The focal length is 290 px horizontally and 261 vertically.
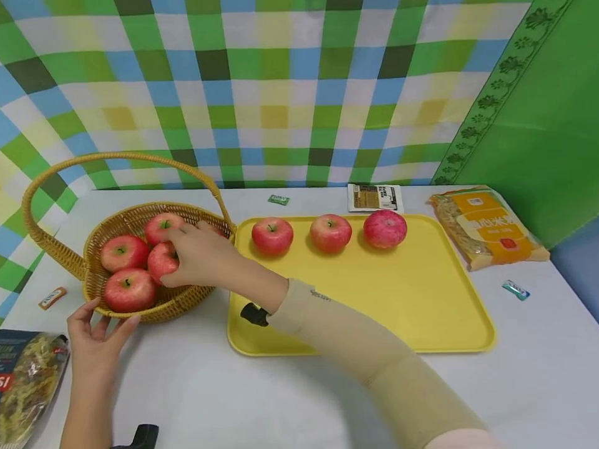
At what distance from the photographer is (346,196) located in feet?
2.37

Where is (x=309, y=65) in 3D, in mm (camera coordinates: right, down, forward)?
(16, -299, 500)

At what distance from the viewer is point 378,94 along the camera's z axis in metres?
0.55

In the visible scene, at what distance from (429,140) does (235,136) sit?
1.396ft

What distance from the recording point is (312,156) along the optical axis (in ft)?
2.20

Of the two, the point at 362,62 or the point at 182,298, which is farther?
the point at 362,62

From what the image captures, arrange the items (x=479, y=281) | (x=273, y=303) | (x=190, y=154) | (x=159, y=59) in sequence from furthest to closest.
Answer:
(x=190, y=154) > (x=479, y=281) > (x=159, y=59) > (x=273, y=303)

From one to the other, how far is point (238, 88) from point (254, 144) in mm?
130

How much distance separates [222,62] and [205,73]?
0.127ft

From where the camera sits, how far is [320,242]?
0.55m

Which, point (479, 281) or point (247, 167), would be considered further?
point (247, 167)

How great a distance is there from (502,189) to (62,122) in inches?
38.36

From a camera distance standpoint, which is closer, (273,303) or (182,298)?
(273,303)

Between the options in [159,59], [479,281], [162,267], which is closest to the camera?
[162,267]

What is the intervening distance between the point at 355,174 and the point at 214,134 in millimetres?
341

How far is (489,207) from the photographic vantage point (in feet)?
2.13

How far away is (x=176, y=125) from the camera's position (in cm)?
58.5

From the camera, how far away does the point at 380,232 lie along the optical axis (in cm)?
55.2

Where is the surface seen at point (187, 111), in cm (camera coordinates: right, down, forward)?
(-22.1, -24.9, 56.3)

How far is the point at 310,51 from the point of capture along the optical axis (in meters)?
0.48

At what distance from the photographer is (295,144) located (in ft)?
2.08

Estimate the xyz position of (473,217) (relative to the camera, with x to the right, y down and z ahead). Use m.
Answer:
(0.355, -0.017, 0.636)

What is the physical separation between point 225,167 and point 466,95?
515 millimetres
